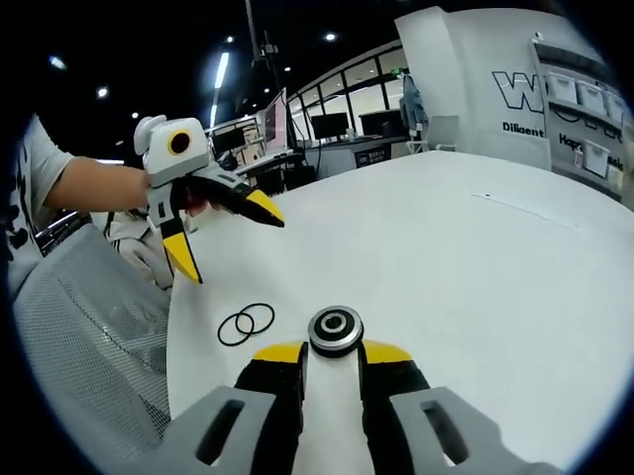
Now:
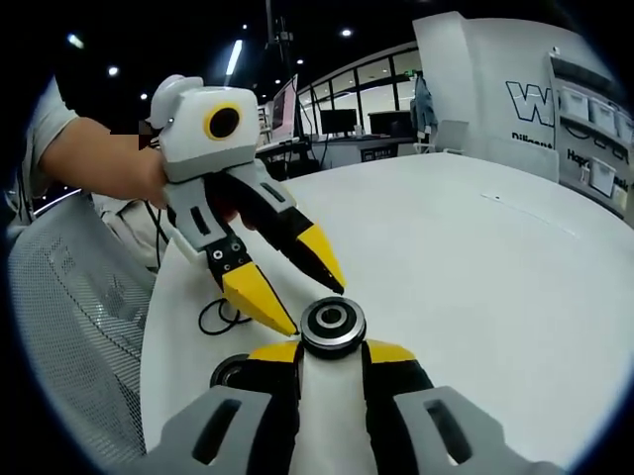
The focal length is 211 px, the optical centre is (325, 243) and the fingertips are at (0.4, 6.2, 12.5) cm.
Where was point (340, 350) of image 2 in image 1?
[341, 351]
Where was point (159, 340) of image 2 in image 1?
[182, 353]
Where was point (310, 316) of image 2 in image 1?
[316, 323]
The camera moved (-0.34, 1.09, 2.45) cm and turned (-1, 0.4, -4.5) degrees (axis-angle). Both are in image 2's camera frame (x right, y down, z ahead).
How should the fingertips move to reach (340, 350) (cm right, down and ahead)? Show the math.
Same point in image 1: (341, 351)
Lens distortion: small
With the camera's turn undone = (341, 351) rotated by (1, -0.4, 4.5) degrees = (331, 347)
Shift in x = 331 − 340 = -9 px, too small to triangulate
Depth by eye ≈ 11.4 cm
Right of the camera ≈ 0.9 cm
Down from the camera ≈ 6.3 cm
From the fingertips = (right, down, depth) − fingertips = (0.9, 6.3, 11.4) − (0.4, 6.2, 12.5) = (0.5, 0.1, -1.1) cm
Would closing now pinch that exact spot? yes
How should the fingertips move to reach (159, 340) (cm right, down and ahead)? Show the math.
Same point in image 1: (182, 353)
Lens distortion: too large to triangulate
Depth by eye ≈ 13.5 cm
Right of the camera ≈ -15.5 cm
Down from the camera ≈ 9.1 cm
From the fingertips = (right, down, depth) − fingertips = (-15.5, 9.1, 13.5) − (0.4, 6.2, 12.5) = (-15.9, 2.9, 1.0) cm
Would closing now pinch that exact spot? no
